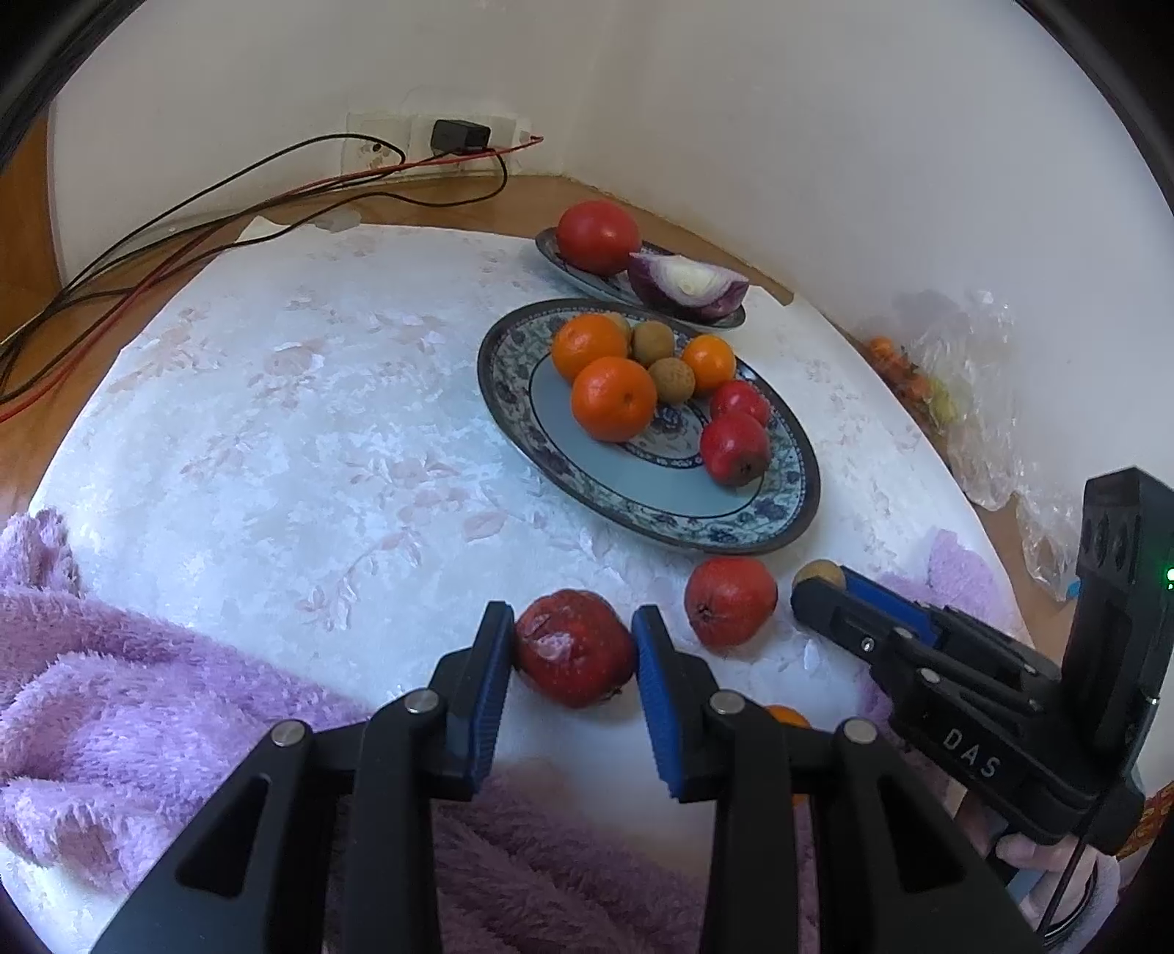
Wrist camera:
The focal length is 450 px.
[request] A gripper starting at the camera moves straight at a fixed speed. Which of the red fruit near 572,643 or the small brown fruit near 674,379 takes more time to reach? Format: JSON
[reply] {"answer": "the small brown fruit"}
[request] If the rule is 'grab the red fruit near 572,643 unless it is closer to the camera than the small brown fruit near 674,379', should the red fruit near 572,643 be grabbed? Format: JSON
[reply] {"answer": "no"}
